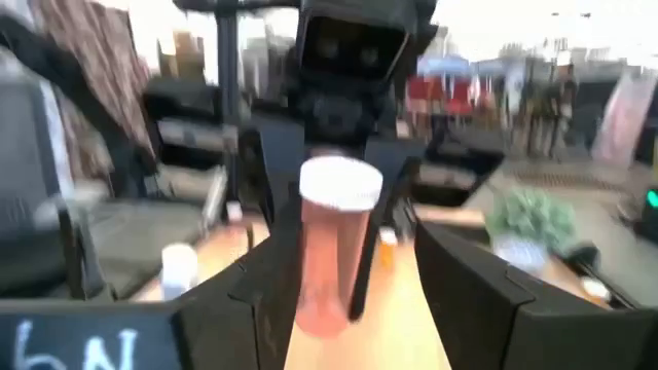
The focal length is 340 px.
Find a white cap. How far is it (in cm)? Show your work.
Position in the image: (341, 181)
Edge pixels: (301, 174), (380, 192)
Size in pixels = √((380 - 301)² + (192 - 174)²) = 81 px
True size ≈ 2.6 cm
Distance = focal length · true size / size in pixels = 340 · 2.6 / 81 = 10.9 cm
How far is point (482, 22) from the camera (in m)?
3.343
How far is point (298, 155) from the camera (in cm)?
16.2
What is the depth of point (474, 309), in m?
0.072
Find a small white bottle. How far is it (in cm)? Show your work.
Position in the image: (179, 276)
Edge pixels: (161, 271), (197, 271)
Size in pixels = 197 - 161 = 36 px
True size ≈ 5.0 cm
Distance = focal length · true size / size in pixels = 340 · 5.0 / 36 = 47.2 cm
